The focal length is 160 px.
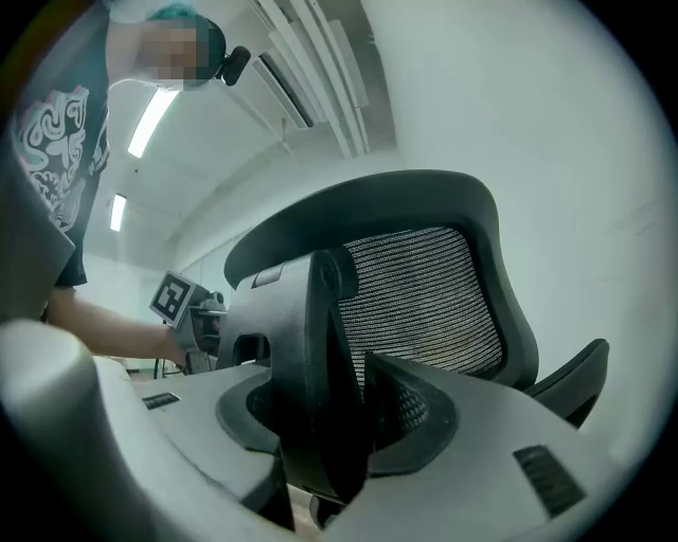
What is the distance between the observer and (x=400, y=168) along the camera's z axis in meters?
1.416

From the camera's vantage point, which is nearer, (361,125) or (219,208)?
(361,125)

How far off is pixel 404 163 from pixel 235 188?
100.21 inches

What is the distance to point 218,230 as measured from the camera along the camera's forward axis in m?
2.229

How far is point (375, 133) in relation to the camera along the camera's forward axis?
1.594 meters

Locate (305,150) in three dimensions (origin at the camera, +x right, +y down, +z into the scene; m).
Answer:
(-0.456, -1.606, 1.877)

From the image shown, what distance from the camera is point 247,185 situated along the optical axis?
2.154 meters

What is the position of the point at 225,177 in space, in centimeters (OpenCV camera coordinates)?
(-179.0, -143.2, 200.4)

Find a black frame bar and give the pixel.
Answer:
(313,372)

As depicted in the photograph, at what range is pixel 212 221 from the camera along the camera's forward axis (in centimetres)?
232.8

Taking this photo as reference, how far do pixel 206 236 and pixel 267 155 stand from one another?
1.751 metres

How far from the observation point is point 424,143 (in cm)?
80.1

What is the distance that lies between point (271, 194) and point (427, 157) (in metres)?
1.873

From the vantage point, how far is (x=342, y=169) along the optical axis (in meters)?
1.654

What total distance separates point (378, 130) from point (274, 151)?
1426 mm

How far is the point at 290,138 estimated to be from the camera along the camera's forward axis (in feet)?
5.880

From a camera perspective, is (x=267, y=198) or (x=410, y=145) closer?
(x=410, y=145)
